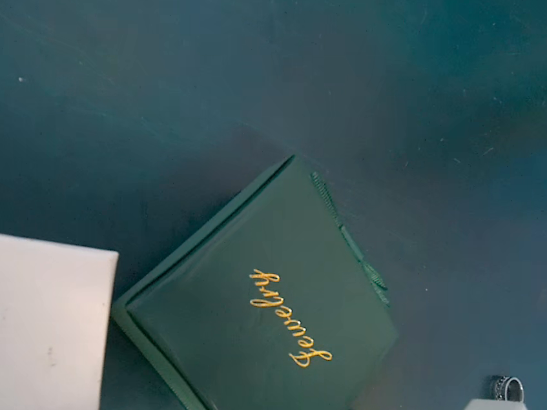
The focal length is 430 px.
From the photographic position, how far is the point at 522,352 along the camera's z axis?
0.290 m

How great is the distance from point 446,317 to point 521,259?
8.8cm

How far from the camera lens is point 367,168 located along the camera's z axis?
23.5 centimetres

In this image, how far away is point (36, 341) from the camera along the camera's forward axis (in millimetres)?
102

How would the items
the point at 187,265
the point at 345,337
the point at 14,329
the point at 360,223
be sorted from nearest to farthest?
the point at 14,329, the point at 187,265, the point at 345,337, the point at 360,223

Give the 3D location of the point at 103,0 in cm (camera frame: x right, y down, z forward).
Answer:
(-6.4, -7.0, 16.9)

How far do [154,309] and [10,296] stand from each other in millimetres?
39

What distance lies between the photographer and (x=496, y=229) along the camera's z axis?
293 mm

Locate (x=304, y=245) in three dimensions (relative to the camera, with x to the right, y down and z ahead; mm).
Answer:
(11, 15, 159)

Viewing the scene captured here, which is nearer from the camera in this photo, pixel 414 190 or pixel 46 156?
pixel 46 156

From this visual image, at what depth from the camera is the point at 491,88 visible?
313 millimetres

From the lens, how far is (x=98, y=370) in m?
0.109

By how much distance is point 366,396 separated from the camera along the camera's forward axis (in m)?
0.208

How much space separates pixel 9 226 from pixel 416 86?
22.4cm

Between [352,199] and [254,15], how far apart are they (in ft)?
0.303

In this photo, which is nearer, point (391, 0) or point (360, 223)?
point (360, 223)

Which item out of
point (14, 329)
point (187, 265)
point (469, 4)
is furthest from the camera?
point (469, 4)

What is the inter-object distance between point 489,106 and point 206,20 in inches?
8.03

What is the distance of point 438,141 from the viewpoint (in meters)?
0.272

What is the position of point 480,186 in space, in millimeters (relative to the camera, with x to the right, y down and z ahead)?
(128, -8, 290)

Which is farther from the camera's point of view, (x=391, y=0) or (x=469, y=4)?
(x=469, y=4)

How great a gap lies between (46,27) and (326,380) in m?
0.154

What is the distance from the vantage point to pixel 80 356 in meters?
0.107
